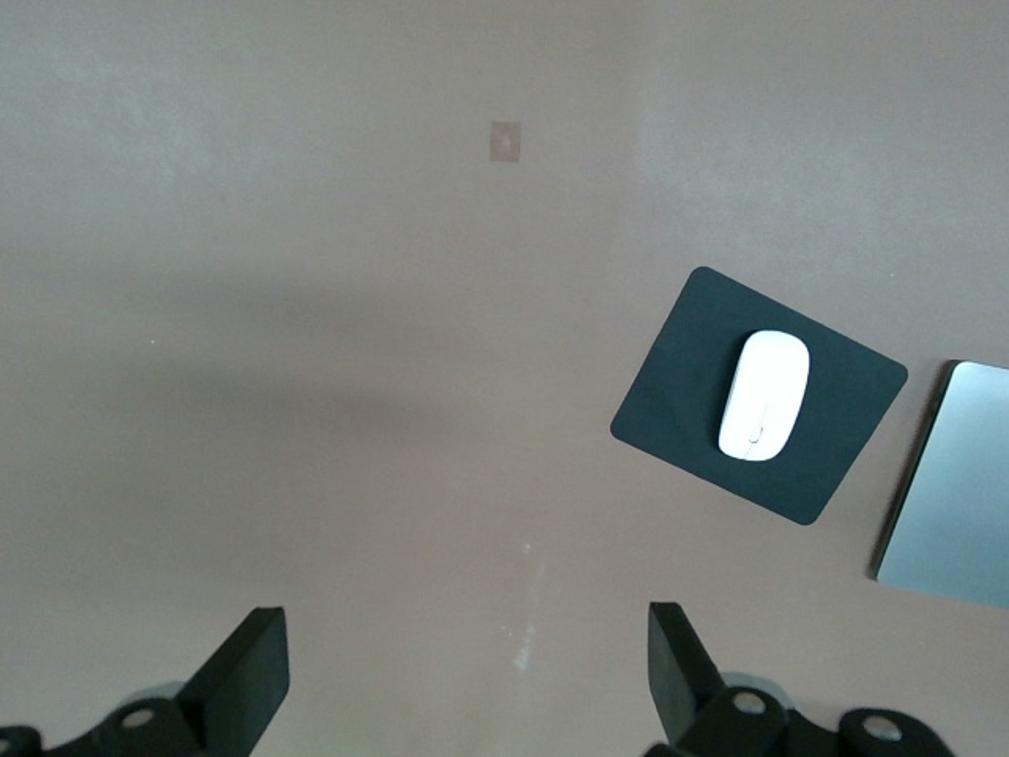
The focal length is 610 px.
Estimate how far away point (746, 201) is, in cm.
48.3
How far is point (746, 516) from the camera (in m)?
0.545
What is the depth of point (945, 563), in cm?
53.8
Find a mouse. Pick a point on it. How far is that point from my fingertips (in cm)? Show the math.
Where the fingertips would meet: at (471, 616), depth: about 16.4 cm
Mouse: at (773, 369), depth: about 49.1 cm
Forward = object depth - fingertip depth = 49.1 - 16.4 = 32.7 cm
Right of the fingertips: about 22.3 cm
Down from the fingertips: about -7.5 cm
Straight-line distance = sqrt(forward^2 + right^2 + down^2) = sqrt(32.7^2 + 22.3^2 + (-7.5)^2) = 40.3 cm
